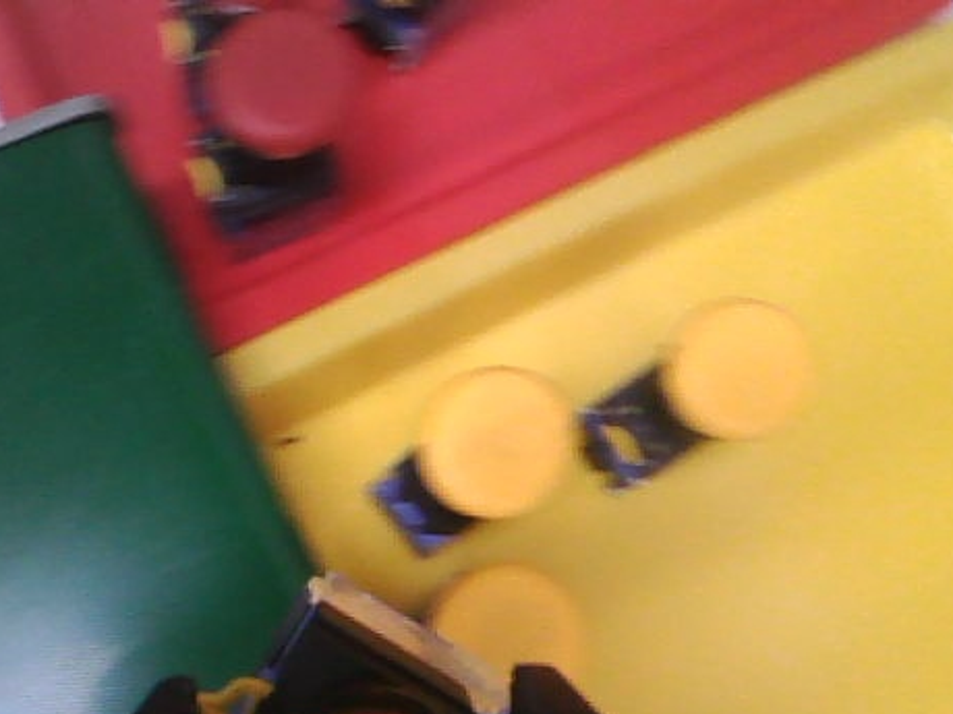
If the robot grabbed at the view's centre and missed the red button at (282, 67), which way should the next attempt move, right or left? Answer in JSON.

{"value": "left"}

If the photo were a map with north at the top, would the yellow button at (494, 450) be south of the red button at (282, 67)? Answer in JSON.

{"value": "yes"}

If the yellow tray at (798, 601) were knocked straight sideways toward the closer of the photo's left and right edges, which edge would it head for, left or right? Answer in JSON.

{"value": "right"}

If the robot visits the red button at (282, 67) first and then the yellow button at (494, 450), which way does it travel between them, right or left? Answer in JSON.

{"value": "right"}

